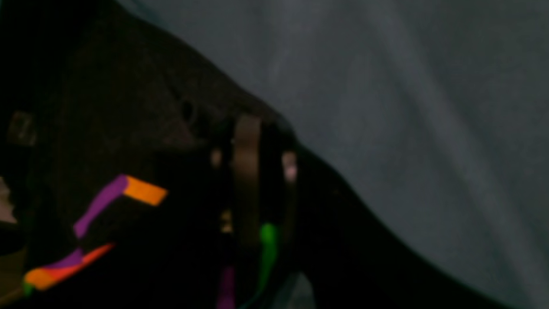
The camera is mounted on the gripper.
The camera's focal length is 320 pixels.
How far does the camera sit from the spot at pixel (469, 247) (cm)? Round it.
10 cm

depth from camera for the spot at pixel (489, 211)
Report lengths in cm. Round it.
9 cm

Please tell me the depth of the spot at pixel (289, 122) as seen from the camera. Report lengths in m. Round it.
0.13 m

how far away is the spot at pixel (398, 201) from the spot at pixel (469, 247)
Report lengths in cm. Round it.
2 cm

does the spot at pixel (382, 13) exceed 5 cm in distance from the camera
yes

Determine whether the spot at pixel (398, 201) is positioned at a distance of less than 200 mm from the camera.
yes

